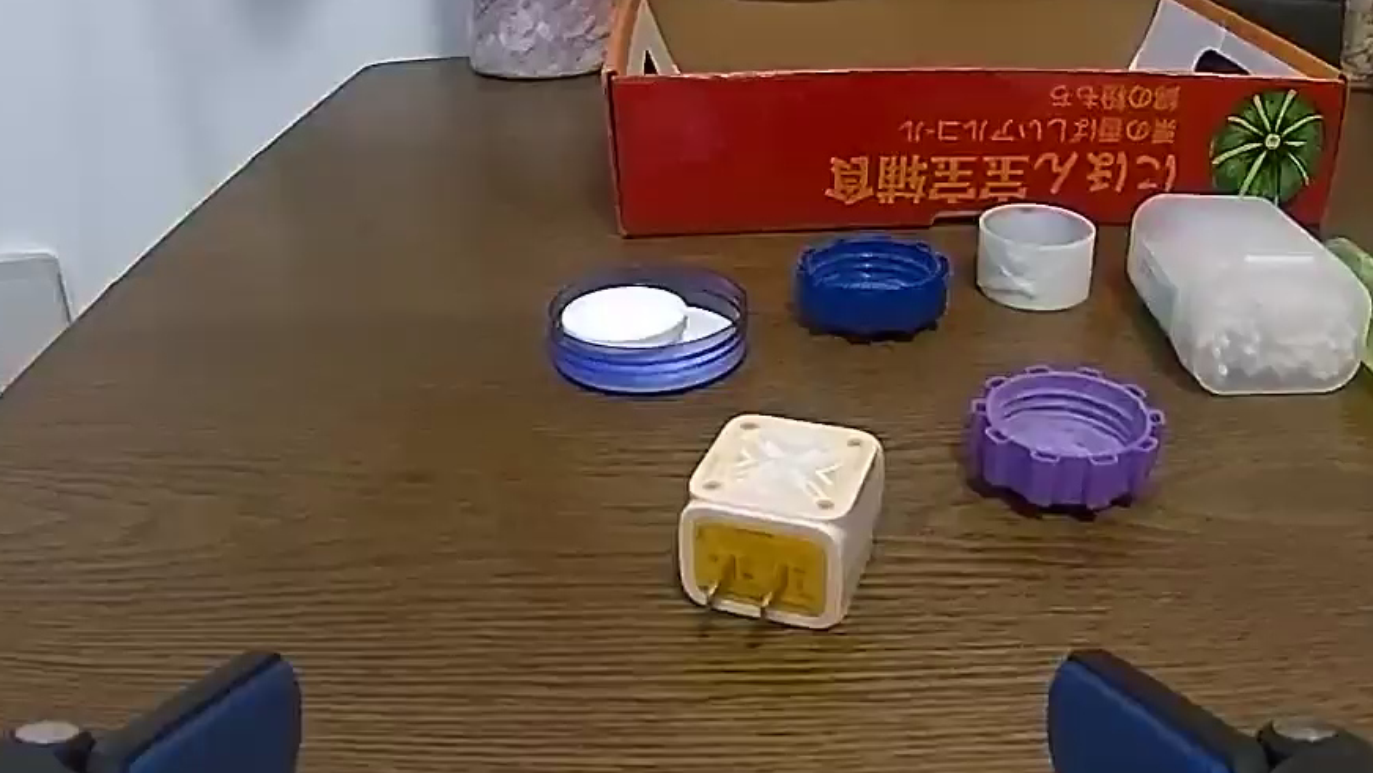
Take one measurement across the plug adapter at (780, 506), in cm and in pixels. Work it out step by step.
True size: about 5.2 cm
Edge pixels: (759, 619), (798, 419)
Size in the image = sqrt((798 - 759)^2 + (619 - 419)^2) = 204 px
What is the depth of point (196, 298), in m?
0.48
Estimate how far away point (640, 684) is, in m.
0.27
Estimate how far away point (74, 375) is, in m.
0.42
